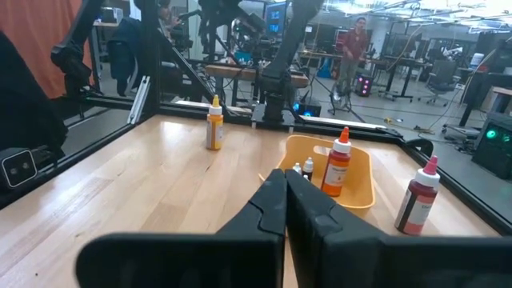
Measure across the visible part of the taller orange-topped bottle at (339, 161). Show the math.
True size: about 3.3 cm
Edge pixels: (328, 159), (348, 164)
Size in pixels = sqrt((348 - 328)^2 + (164 - 159)^2) = 21 px
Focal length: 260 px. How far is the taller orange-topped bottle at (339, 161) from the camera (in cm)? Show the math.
Depth = focal length * true size / size in pixels = 260 * 3.3 / 21 = 40.9 cm
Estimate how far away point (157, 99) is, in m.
0.748
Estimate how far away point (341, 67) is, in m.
3.853
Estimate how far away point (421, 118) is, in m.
3.710
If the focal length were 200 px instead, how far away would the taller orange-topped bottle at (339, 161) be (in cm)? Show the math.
Depth = focal length * true size / size in pixels = 200 * 3.3 / 21 = 31.4 cm
